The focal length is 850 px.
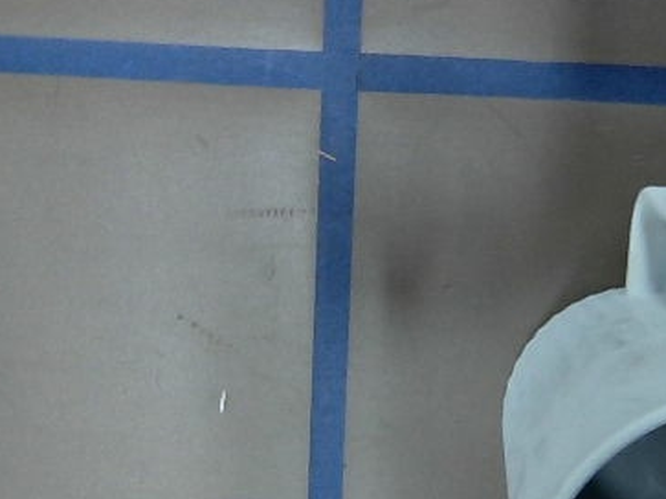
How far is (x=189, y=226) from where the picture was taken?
0.247 metres

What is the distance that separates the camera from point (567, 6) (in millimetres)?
220

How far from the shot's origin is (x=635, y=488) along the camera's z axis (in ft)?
0.744

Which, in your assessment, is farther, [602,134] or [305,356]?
[305,356]

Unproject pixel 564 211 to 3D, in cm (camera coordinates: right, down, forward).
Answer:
(6.4, -1.0, 23.0)

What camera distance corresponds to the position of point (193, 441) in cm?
25.9

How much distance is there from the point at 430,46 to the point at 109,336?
124 millimetres

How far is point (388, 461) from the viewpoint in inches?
9.90

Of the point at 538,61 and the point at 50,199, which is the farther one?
the point at 50,199

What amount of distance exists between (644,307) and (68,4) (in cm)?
17.2

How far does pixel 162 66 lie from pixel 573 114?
11.3 centimetres

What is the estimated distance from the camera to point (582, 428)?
0.512 feet

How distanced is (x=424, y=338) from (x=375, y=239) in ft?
0.105

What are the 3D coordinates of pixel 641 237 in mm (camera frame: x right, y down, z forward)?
(82, -3, 218)

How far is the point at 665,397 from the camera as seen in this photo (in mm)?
143

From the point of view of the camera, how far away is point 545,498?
15.0 cm

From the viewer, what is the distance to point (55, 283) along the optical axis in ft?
0.838

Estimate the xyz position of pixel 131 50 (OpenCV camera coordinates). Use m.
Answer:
(-0.054, -0.054, 0.239)

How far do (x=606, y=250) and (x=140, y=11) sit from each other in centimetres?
14.4
